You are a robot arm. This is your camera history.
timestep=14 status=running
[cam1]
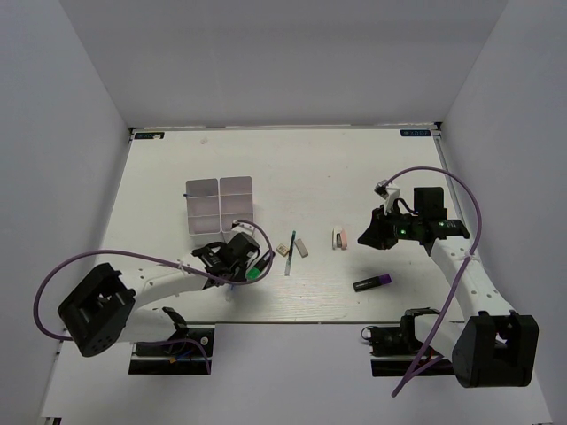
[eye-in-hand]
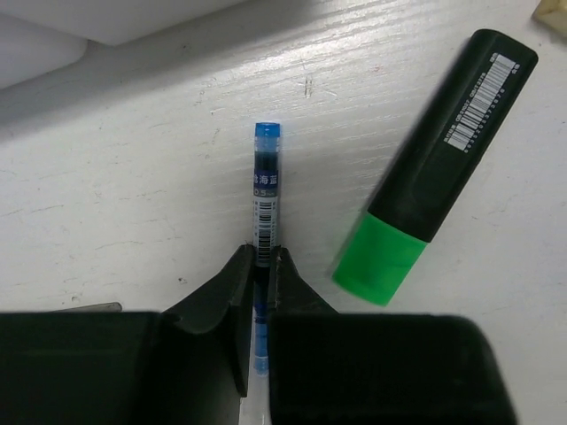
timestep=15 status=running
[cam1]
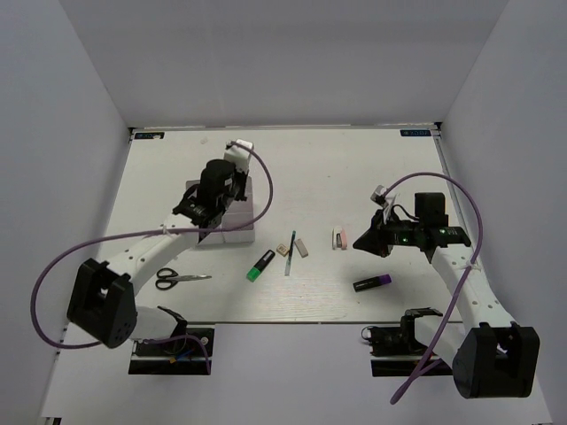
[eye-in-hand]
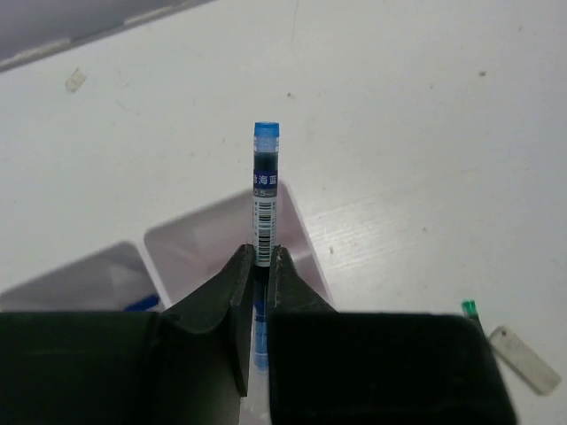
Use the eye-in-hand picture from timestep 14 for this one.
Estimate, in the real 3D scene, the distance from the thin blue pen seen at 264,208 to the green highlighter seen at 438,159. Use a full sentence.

A straight line from the thin blue pen seen at 264,208 to the green highlighter seen at 438,159 would be 6.6 cm long.

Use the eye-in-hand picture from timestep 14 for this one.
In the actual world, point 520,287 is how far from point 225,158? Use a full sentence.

Between point 520,287 and point 225,158, the distance is 13.8 cm.

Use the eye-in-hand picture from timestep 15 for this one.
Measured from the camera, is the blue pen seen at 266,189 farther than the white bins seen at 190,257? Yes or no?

no

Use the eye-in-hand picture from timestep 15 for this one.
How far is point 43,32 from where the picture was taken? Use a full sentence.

The z-distance from the camera to point 43,32 is 44.5 cm.

